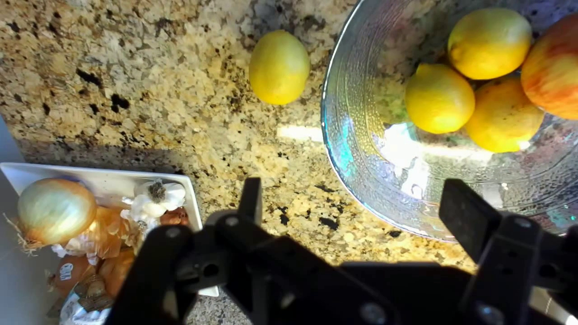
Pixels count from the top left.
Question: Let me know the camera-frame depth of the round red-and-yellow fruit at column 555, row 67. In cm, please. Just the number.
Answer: 24.2

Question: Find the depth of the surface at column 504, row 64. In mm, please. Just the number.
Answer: 266

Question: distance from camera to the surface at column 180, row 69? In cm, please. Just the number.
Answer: 36.9

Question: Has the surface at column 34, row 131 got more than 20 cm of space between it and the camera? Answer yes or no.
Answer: Yes.

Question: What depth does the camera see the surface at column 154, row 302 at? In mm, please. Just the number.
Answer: 80

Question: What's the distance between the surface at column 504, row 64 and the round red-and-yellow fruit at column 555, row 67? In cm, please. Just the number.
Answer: 3.3

